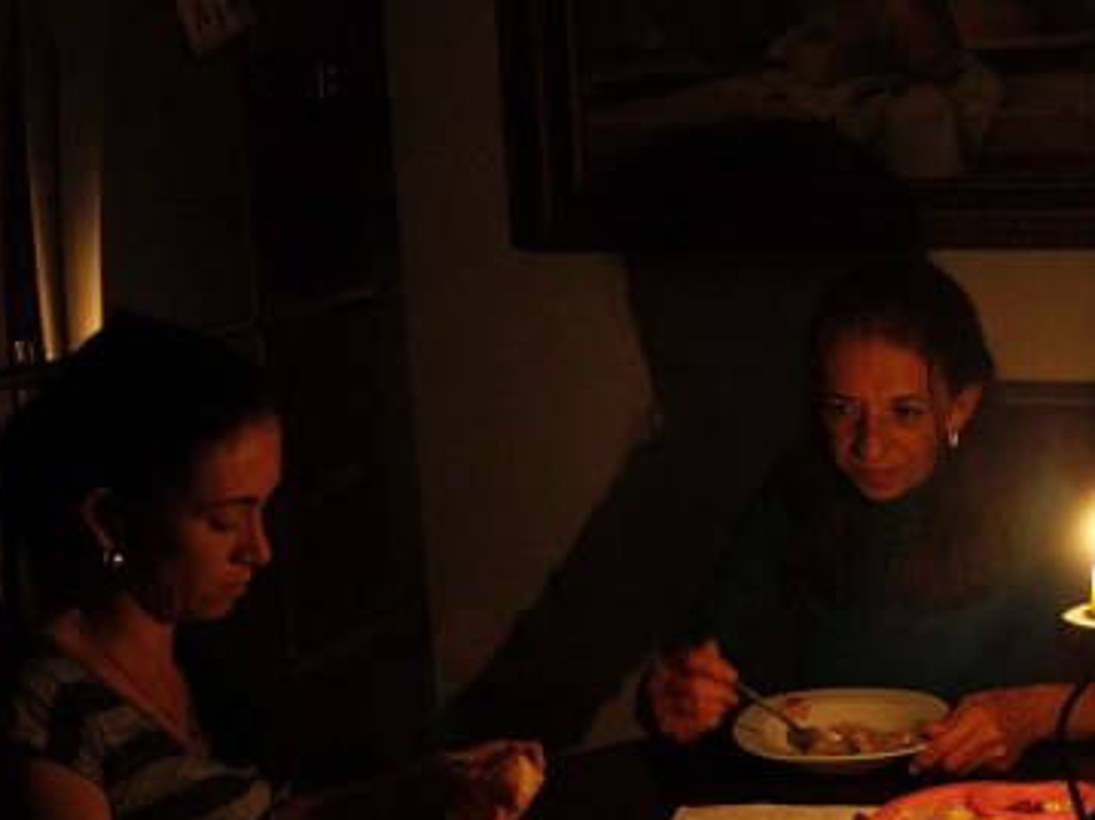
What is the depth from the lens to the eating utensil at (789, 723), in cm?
236.9
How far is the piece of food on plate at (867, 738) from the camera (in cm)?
234.2
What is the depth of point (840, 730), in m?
2.42
